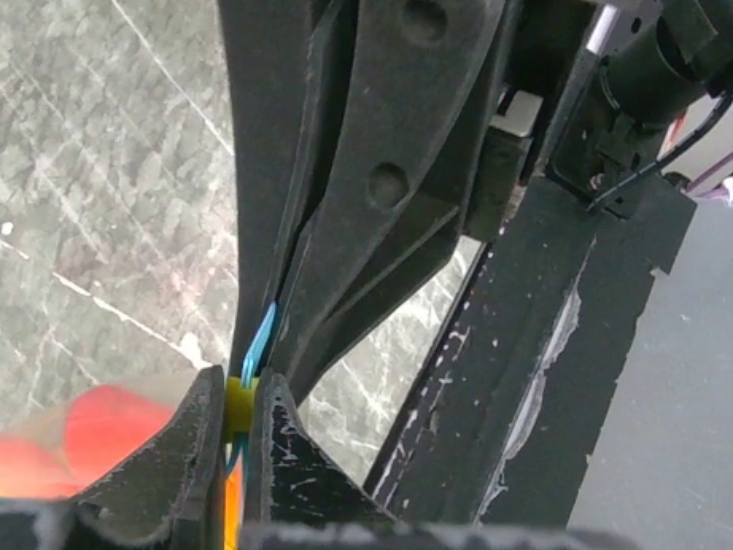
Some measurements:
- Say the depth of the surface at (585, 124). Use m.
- 0.515 m.
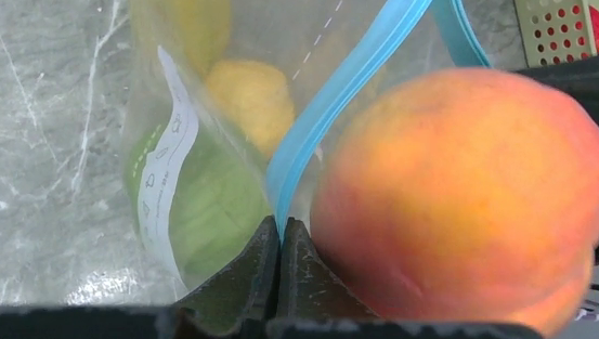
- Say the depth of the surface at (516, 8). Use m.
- 0.488 m.
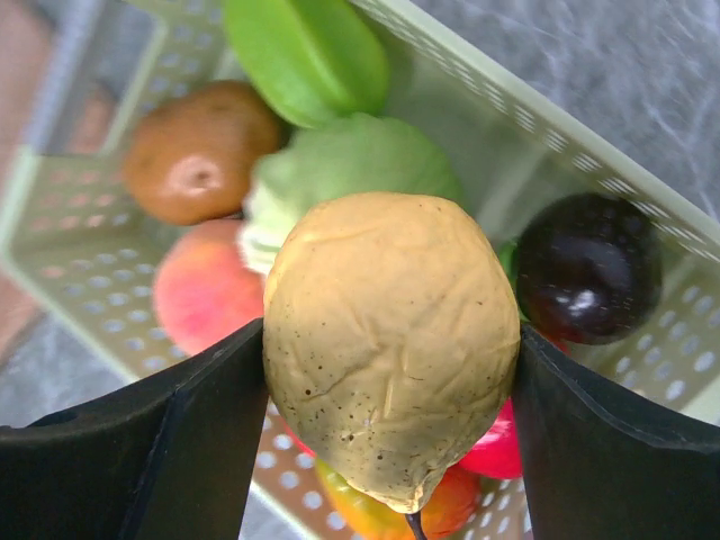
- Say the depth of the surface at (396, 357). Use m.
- 0.106 m.
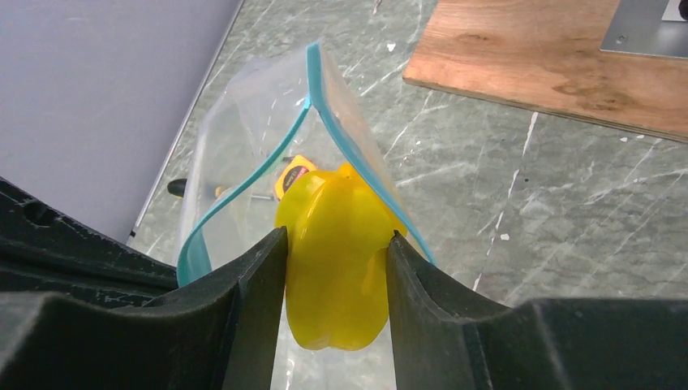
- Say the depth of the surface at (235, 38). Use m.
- 0.584 m.
